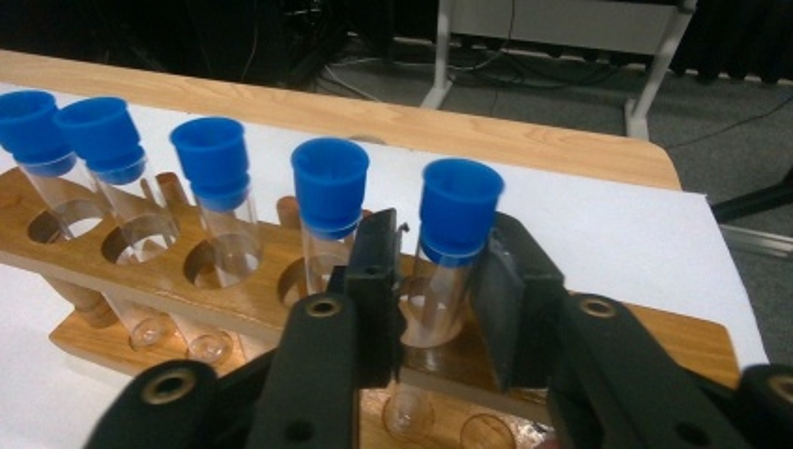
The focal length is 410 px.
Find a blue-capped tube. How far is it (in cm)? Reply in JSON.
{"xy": [328, 159], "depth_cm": 8.7}
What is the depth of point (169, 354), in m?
0.17
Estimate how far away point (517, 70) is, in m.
1.84
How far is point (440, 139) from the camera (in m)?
0.35
